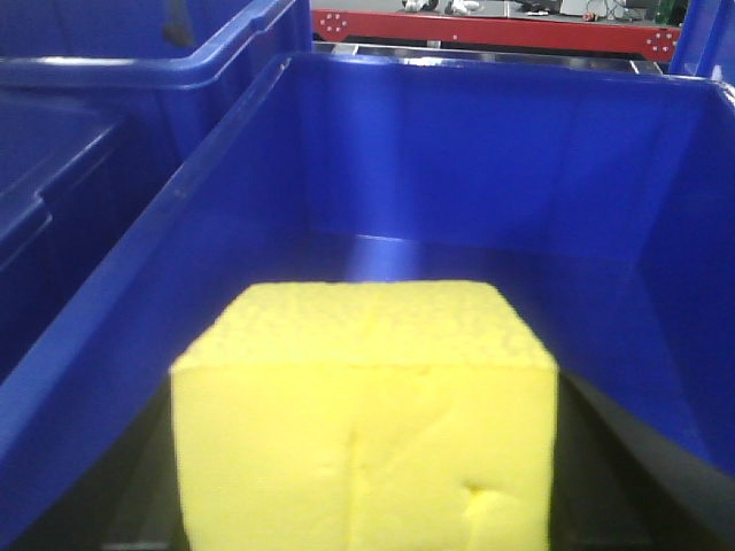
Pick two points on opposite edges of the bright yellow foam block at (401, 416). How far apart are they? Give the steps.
Real size: about 5.6 cm
Edges: (173, 416), (555, 416)
Apparent size = 555 - 173 = 382 px
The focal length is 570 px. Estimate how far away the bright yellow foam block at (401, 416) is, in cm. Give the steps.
Depth = focal length * real size / apparent size = 570 * 5.6 / 382 = 8.4 cm
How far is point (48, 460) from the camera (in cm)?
19.6
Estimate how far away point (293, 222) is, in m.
0.487
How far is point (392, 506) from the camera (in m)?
0.082
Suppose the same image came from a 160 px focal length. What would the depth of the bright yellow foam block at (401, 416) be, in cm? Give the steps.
Depth = focal length * real size / apparent size = 160 * 5.6 / 382 = 2.3 cm
